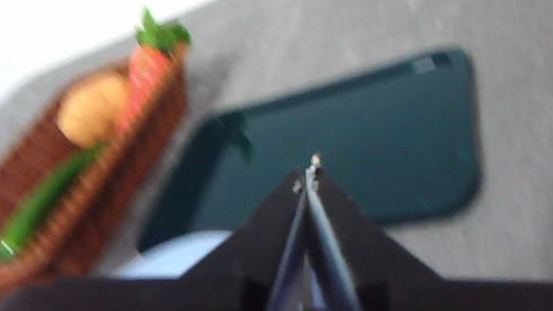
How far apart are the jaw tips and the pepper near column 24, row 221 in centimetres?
41.8 cm
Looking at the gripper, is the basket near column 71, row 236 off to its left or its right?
left
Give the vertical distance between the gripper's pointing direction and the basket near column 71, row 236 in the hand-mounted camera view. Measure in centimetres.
17.7 cm down
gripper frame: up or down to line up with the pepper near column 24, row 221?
down
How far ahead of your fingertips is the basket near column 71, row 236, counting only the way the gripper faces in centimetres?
21.4 cm
